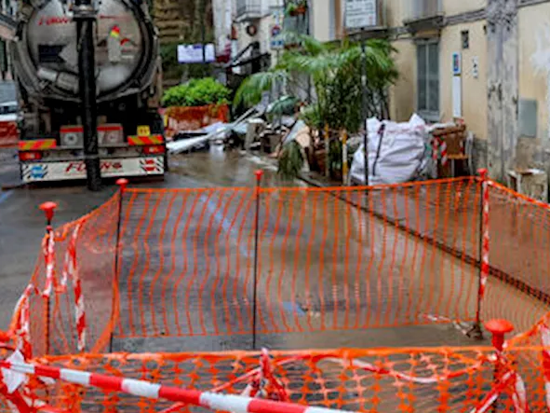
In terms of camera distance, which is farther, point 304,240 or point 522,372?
point 304,240

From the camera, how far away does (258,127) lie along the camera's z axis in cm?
2274

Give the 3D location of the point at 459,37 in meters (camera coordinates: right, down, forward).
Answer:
(3.39, -3.10, 14.24)

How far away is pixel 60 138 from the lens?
14.4 metres

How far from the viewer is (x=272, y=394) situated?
2822 mm

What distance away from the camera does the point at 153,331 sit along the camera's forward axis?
254 inches

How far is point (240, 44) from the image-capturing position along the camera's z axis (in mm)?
34467

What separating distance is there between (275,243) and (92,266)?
216 cm

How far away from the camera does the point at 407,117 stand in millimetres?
17543

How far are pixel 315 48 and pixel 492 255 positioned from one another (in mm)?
8614

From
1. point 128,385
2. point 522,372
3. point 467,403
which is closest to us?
point 128,385

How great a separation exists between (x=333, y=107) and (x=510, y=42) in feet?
13.7

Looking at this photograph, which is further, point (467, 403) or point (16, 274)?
point (16, 274)

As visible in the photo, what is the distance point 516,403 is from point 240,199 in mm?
10338

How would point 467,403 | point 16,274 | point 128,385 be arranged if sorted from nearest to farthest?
point 128,385
point 467,403
point 16,274

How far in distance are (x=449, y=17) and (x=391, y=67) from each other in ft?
5.26

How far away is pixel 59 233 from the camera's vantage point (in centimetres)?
569

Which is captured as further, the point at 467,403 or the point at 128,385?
the point at 467,403

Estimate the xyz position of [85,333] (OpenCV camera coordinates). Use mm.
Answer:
(-1358, 911, 5984)

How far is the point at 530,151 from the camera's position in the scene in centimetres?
1181

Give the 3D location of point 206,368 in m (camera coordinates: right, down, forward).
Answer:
(-0.43, 1.03, 5.21)

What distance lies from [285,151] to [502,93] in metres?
4.87

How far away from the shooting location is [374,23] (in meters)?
15.7
